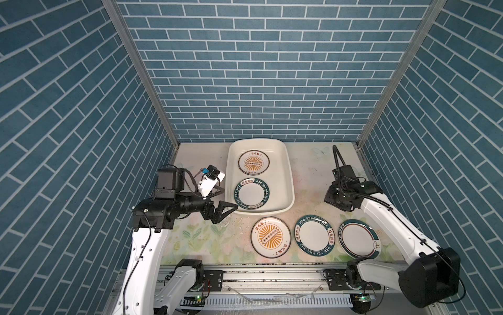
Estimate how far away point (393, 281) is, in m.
0.50
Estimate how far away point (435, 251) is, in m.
0.41
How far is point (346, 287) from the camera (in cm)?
73.7
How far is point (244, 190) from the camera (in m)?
1.00
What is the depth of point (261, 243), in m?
0.84
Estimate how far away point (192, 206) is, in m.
0.53
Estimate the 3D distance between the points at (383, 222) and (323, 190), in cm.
51.8
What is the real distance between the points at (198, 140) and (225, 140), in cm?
17.8
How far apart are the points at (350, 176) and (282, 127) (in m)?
0.62
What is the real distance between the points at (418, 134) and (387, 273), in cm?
60.5
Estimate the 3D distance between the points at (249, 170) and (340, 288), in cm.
66.5
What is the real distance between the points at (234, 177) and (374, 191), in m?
0.69
